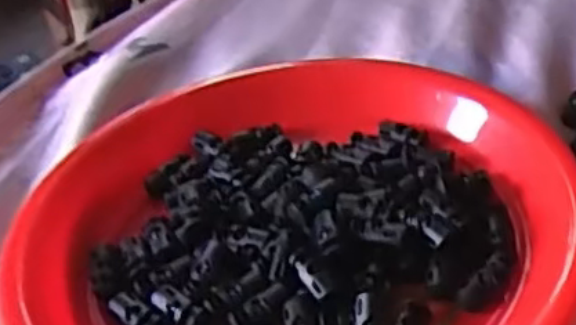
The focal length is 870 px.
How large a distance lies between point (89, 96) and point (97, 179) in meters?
0.090

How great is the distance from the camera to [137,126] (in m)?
0.463

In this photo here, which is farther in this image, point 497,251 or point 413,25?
point 413,25

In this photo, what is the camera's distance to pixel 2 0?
1760mm

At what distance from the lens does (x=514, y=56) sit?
52.5 centimetres

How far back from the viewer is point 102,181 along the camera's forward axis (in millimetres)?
446

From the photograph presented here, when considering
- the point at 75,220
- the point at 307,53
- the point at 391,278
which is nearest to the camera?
the point at 391,278

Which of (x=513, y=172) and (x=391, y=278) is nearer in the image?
(x=391, y=278)

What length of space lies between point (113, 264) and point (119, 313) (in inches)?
1.29

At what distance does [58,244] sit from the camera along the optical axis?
0.418 metres

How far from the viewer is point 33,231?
41.5 cm

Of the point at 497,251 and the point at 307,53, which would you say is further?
the point at 307,53

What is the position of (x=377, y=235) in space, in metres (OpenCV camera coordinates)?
(0.040, 0.033, 0.388)

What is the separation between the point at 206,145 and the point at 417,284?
0.152 m

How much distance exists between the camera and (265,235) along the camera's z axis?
0.411 meters

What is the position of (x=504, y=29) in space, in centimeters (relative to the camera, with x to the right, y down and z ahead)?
(13.9, -8.6, 55.0)

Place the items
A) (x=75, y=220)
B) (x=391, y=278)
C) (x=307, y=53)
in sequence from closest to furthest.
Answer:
(x=391, y=278) < (x=75, y=220) < (x=307, y=53)

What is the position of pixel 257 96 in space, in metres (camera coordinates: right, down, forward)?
(-0.015, -0.036, 0.484)

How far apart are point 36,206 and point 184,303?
0.285ft

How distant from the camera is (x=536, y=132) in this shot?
43.0 centimetres

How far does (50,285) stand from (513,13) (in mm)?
339

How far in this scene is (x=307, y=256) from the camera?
0.382 metres

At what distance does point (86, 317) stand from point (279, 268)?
8.4cm
